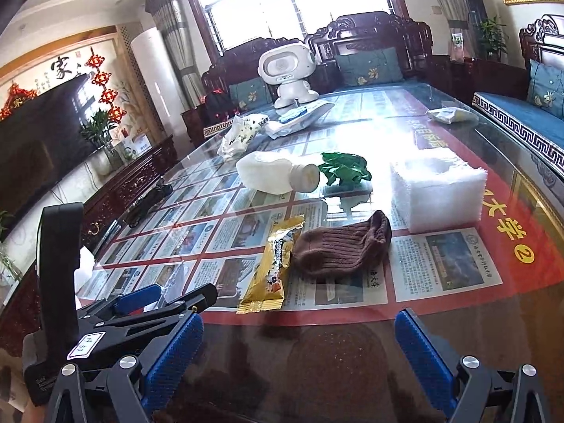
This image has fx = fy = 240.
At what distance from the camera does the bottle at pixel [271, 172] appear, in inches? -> 12.2 inches.
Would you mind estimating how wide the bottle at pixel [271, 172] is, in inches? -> 2.2 inches.
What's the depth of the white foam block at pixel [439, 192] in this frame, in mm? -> 180 millimeters.
